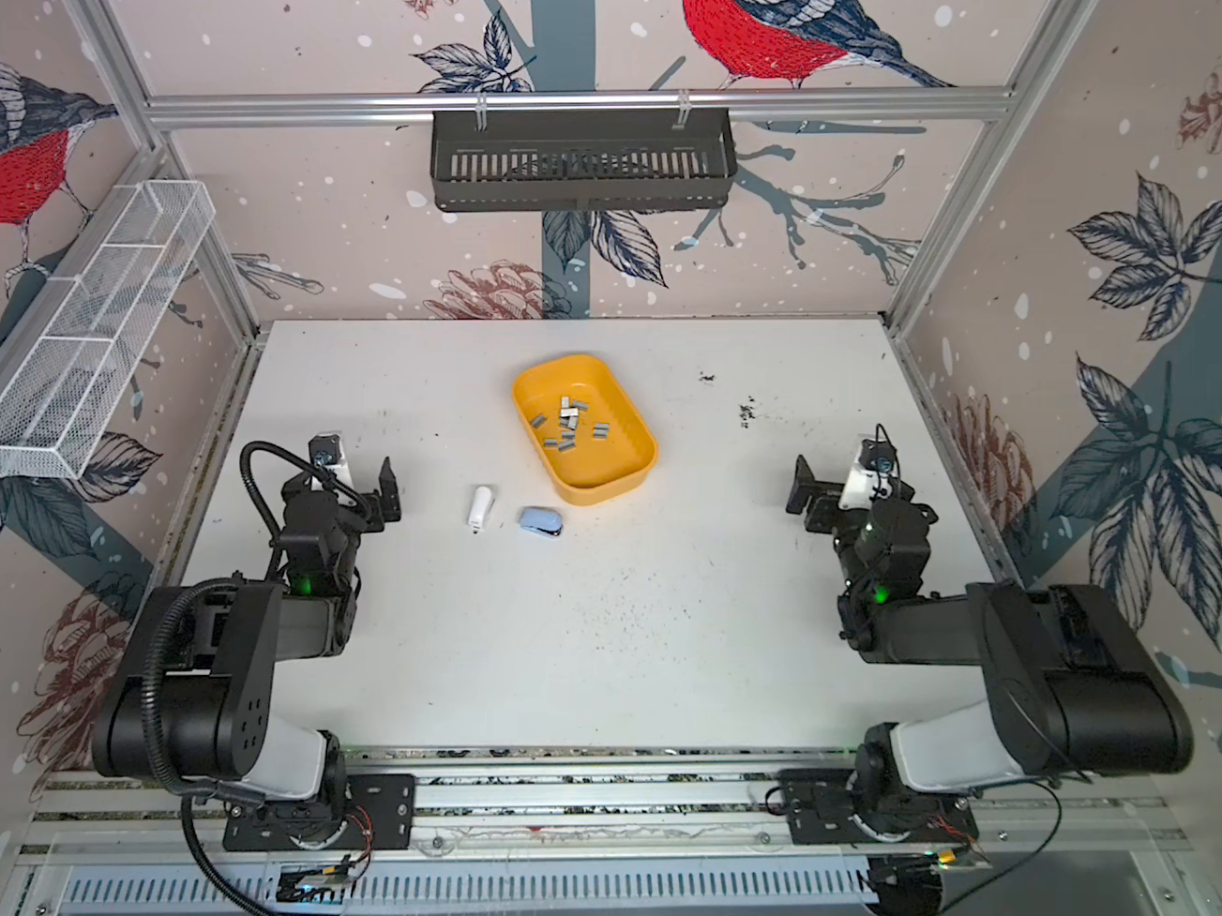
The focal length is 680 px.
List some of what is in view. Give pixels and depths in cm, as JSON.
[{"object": "white wire mesh shelf", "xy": [50, 412], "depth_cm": 71.9}, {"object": "black wire basket shelf", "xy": [507, 165], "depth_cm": 108.0}, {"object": "yellow plastic tray", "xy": [592, 440], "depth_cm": 107.2}, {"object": "aluminium mounting rail", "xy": [666, 827], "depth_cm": 74.3}]
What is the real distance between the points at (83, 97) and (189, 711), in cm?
78.3
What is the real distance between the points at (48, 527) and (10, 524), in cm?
6.1
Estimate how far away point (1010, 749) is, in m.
0.473
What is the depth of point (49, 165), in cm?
80.3
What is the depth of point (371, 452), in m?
1.078
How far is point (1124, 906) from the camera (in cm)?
70.6
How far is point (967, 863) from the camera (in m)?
0.700
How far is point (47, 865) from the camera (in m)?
0.725
